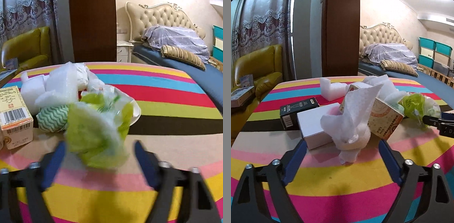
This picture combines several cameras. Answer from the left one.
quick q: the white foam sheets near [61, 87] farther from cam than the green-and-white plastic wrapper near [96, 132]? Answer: yes
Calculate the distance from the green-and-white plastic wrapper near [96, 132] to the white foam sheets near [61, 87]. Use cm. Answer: Around 10.3 cm.
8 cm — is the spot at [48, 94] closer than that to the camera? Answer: no
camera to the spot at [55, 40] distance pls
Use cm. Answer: About 126.6 cm from the camera.
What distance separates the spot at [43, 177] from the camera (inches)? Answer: It's about 2.3 in away.
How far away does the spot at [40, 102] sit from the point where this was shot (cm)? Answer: It's roughly 14.7 cm from the lens.
